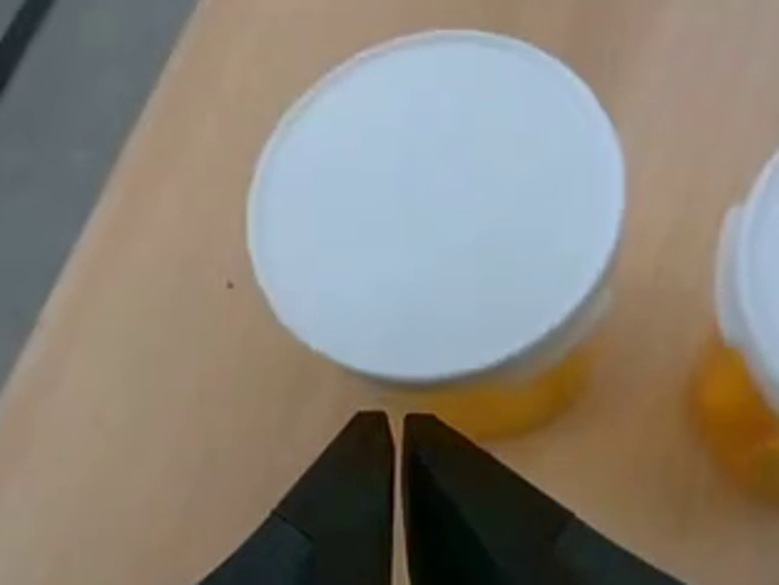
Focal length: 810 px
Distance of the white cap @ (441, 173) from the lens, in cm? About 9.2 centimetres.
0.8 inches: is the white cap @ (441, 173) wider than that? Yes.
